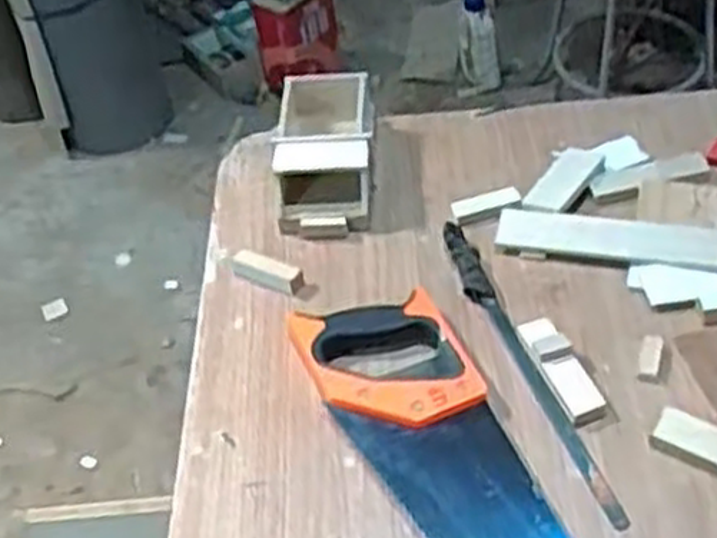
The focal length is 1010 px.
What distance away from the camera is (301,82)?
3.248 ft

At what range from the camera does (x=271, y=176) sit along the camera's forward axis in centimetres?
96.0

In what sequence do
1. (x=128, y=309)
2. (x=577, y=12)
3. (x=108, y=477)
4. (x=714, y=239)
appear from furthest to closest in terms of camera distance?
(x=577, y=12), (x=128, y=309), (x=108, y=477), (x=714, y=239)

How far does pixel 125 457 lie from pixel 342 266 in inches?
38.29

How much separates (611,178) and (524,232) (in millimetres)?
106

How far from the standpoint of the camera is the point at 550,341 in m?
0.796

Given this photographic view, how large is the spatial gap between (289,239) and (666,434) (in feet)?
1.259

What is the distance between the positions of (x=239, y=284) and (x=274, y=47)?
1.441m

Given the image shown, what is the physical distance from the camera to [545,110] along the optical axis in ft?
3.380

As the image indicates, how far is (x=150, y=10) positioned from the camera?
279.5cm

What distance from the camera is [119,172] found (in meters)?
2.307

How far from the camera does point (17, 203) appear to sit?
2251 millimetres

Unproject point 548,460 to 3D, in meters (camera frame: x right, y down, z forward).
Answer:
(0.140, 0.140, 0.737)

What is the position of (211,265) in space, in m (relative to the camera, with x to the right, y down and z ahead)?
(-0.135, -0.003, 0.930)

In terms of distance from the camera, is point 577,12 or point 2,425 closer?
point 2,425

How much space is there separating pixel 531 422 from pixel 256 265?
0.289 meters

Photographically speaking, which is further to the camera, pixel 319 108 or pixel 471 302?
pixel 319 108

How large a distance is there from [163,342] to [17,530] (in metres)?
0.417

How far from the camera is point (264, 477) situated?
767mm

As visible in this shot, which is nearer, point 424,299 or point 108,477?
point 424,299

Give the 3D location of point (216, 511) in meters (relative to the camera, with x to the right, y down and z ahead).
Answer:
(-0.105, 0.179, 0.749)

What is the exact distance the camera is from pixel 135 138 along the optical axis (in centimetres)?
233.8

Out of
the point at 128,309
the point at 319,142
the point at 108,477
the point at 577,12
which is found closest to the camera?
the point at 319,142
